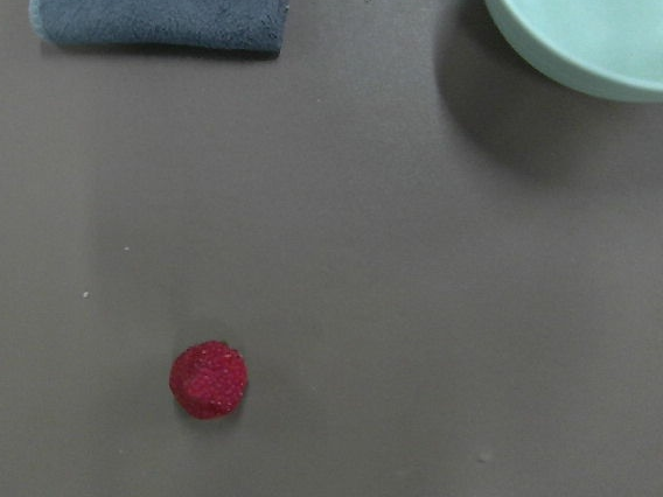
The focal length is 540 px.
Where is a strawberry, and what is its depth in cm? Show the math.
Position in the image: (209, 380)
Edges: (192, 346), (227, 414)
Size in pixels = √((227 - 192)² + (414 - 346)²) = 76 px
True size ≈ 3.1 cm
Distance from the camera = focal length × true size / size in pixels = 540 × 3.1 / 76 = 22.0 cm
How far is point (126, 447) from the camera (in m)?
0.244
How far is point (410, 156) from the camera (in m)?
0.247
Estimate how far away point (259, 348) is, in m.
0.243
